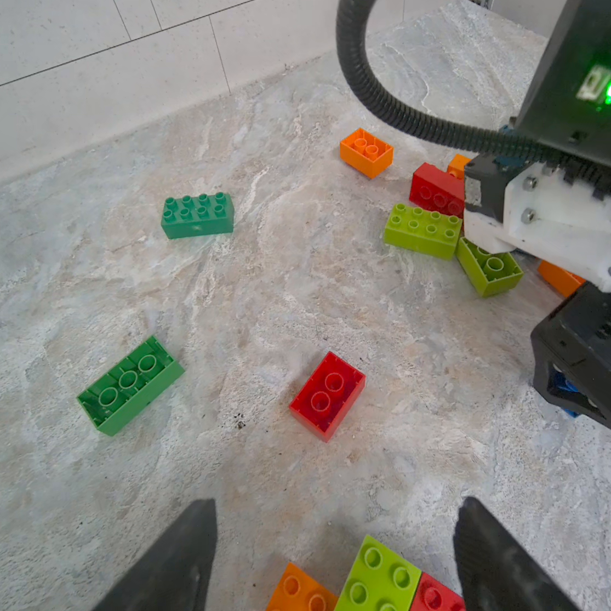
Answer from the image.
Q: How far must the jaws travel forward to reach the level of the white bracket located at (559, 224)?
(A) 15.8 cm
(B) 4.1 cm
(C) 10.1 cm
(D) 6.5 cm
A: C
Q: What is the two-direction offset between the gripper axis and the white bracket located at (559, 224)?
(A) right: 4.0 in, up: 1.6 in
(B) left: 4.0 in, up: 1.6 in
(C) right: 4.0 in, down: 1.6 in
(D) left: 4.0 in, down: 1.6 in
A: A
